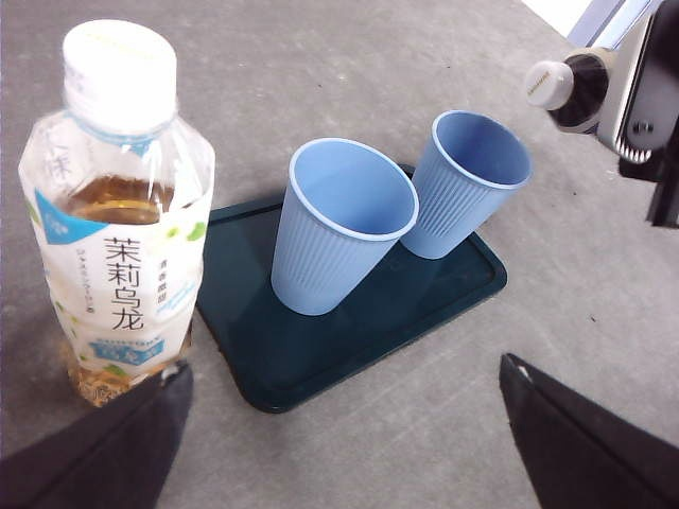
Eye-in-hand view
With the camera turning rightward, would whatever is at the centre of the current view leave the shot later or earlier than the white ribbed cap located at (119,64)?
Answer: Later
Suppose the image is mirrored across its horizontal midline. Is the white ribbed cap located at (119,64) then left or right of centre?
Answer: Left
Looking from the bottom of the picture upward, is the bottle located at (117,174) seen later than the white ribbed cap located at (119,64)?
Answer: No
